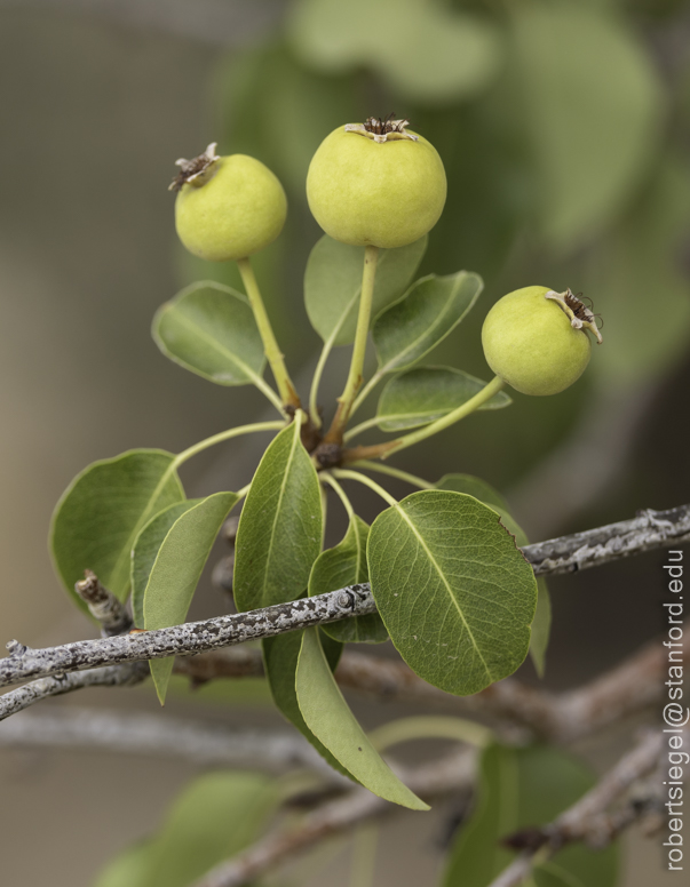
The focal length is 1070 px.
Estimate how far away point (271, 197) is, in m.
0.157
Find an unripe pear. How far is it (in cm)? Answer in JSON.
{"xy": [375, 184], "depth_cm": 14.2}
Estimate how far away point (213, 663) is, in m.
0.182
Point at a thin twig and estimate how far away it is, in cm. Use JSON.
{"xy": [103, 606], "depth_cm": 15.4}
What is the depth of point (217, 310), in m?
0.182
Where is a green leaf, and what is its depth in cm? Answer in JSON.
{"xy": [181, 573], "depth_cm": 14.6}
